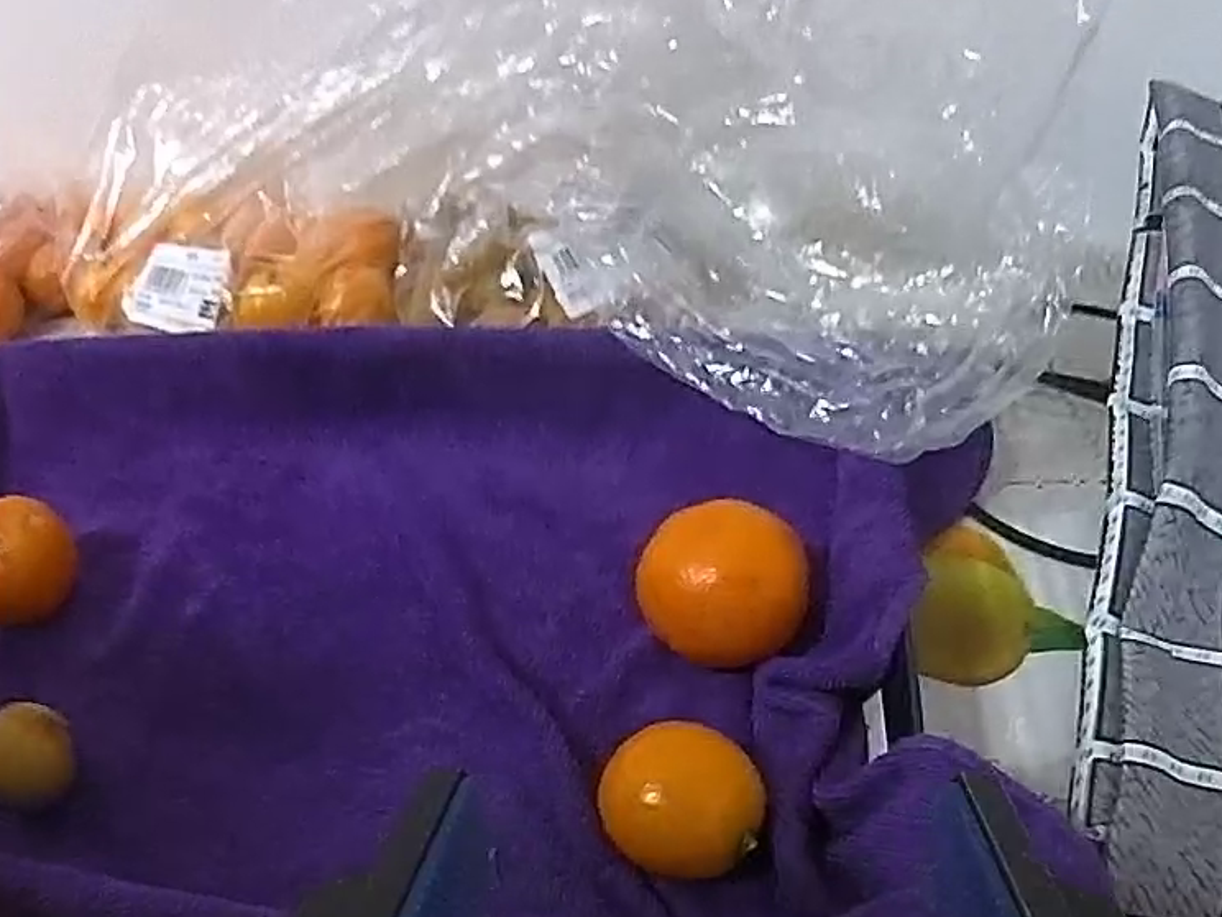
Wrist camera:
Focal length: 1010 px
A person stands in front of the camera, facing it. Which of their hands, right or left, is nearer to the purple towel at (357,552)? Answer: Right
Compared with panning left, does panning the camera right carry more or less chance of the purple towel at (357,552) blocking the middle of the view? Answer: Less
